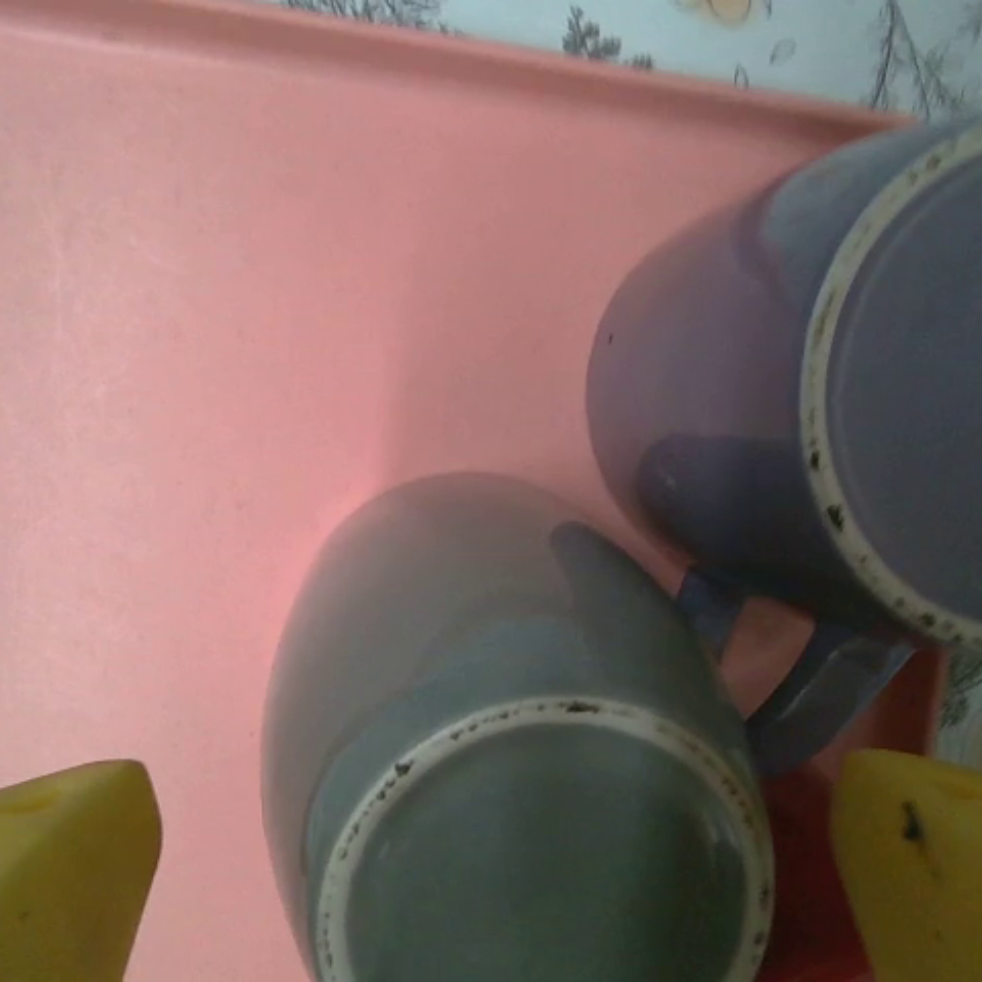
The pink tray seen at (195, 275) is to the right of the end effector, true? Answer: no
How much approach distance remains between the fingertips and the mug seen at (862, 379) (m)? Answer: Still 0.029 m.
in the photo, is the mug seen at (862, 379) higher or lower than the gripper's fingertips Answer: In the photo, the mug seen at (862, 379) appears higher than the gripper's fingertips.
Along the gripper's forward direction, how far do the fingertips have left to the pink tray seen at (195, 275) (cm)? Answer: I'd say 10.6 cm.
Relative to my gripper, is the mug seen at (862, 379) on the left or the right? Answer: Right for the mug seen at (862, 379).
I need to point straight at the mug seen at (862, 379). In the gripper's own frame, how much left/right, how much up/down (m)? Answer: Move the gripper 0.048 m to the right and 0.041 m up.
